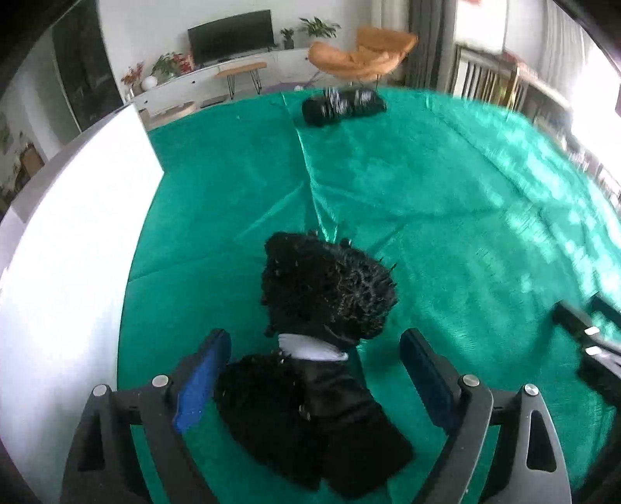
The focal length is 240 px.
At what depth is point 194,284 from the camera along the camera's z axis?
0.141m

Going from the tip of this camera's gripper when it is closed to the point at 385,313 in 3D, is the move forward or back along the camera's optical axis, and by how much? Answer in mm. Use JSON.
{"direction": "back", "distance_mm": 28}

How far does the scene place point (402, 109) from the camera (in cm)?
28.1

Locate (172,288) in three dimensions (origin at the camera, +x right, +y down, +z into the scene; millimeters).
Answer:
(-94, 14, 140)

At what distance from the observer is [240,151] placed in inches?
8.87

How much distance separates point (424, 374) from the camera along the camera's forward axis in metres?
0.080

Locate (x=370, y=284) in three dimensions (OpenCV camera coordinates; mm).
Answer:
(24, 7, 97)

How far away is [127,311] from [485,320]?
9.41 inches

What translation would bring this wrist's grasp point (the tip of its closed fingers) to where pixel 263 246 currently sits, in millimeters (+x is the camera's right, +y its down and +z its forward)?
(-32, -48, 24)

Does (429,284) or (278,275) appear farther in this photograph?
(429,284)

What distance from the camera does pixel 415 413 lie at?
95 millimetres

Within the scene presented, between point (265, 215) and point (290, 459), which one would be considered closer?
point (290, 459)

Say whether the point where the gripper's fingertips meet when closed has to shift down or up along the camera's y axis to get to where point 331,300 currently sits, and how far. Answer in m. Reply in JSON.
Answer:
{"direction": "up", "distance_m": 0.022}

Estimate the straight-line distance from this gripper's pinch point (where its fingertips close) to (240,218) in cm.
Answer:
9.7

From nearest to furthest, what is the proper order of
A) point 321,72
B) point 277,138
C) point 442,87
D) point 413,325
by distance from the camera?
point 413,325 < point 277,138 < point 442,87 < point 321,72

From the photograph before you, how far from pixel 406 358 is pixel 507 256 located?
125 mm

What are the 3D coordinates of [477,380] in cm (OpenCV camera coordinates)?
(5.8, 4.0, 6.3)

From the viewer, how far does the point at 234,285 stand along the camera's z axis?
140 mm

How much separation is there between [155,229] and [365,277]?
17.9cm

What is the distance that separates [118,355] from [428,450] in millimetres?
195

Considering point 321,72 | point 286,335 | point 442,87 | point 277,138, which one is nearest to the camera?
point 286,335

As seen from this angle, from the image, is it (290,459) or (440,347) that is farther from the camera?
(440,347)

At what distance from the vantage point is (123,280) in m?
0.144

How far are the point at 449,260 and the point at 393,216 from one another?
0.166 feet

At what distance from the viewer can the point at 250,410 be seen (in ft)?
0.258

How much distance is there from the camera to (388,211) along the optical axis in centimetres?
16.5

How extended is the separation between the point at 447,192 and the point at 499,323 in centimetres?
11.8
